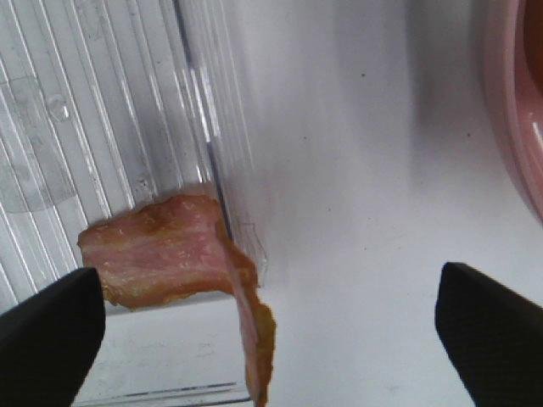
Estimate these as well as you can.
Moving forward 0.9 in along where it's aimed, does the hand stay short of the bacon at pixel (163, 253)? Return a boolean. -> true
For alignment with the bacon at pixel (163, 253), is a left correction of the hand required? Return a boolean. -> true
